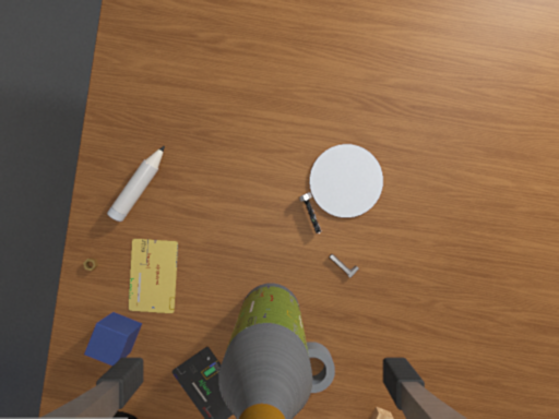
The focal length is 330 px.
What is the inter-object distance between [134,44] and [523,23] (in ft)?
1.490

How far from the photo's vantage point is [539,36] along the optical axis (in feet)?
1.248

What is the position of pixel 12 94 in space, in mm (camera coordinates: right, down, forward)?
(-1067, -460, 1302)

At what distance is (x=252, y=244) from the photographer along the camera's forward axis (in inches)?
15.21

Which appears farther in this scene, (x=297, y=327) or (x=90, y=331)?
(x=90, y=331)

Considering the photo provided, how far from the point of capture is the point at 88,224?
15.17 inches

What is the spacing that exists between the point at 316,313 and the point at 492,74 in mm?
350

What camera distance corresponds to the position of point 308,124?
1.255 feet

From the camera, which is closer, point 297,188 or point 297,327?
point 297,327

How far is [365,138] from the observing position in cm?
38.3

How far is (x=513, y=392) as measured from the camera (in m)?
0.392

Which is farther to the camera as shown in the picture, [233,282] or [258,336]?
[233,282]

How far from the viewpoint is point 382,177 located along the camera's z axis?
1.261ft

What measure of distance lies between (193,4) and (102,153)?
8.02 inches

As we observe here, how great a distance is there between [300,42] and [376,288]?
30.4 cm

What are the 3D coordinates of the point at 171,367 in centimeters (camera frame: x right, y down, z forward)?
(-12.9, 18.9, 39.0)

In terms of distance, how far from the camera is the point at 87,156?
38.3 centimetres
